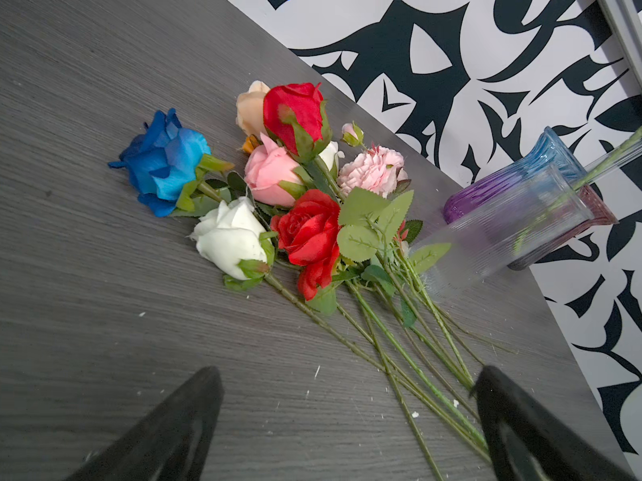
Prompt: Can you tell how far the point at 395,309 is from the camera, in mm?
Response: about 307 mm

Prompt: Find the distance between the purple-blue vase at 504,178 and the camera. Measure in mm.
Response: about 460 mm

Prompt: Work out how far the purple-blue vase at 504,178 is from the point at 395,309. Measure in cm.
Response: about 34.4 cm

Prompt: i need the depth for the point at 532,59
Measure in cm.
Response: about 52.0 cm

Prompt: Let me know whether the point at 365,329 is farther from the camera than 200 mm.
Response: yes

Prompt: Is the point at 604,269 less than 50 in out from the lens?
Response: yes

